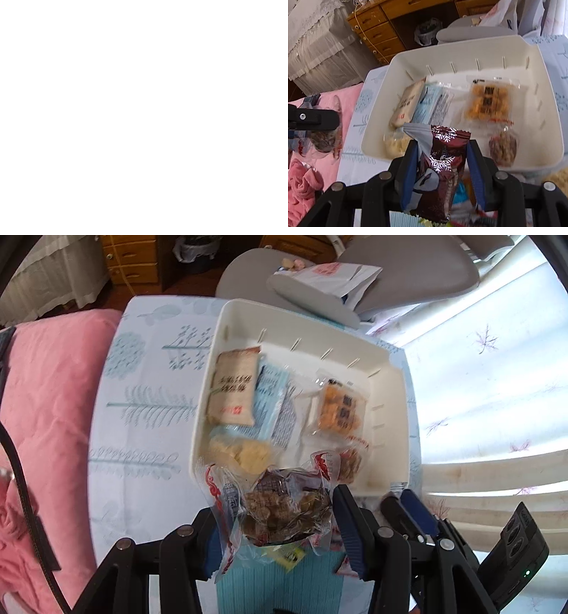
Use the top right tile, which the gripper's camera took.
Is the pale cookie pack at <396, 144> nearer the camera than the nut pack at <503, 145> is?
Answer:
No.
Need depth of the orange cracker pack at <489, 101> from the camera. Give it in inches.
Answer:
10.6 inches.
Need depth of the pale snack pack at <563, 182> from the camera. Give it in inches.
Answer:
6.6 inches.
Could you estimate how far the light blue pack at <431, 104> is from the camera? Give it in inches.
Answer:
12.8 inches.
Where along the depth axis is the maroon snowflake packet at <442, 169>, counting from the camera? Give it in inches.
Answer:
4.5 inches.
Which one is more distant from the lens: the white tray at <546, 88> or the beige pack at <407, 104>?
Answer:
The beige pack.
